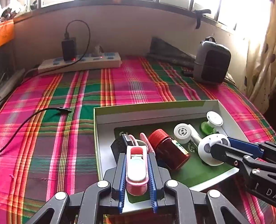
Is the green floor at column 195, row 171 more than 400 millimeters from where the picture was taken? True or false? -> false
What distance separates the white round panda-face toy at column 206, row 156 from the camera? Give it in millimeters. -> Maybe 146 millimeters.
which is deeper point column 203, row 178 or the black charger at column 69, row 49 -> It would be the black charger at column 69, row 49.
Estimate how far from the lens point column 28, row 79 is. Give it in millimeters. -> Estimated at 316 millimeters.
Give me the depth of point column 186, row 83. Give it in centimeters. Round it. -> Its depth is about 37 centimeters.
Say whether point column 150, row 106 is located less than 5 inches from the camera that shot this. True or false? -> false
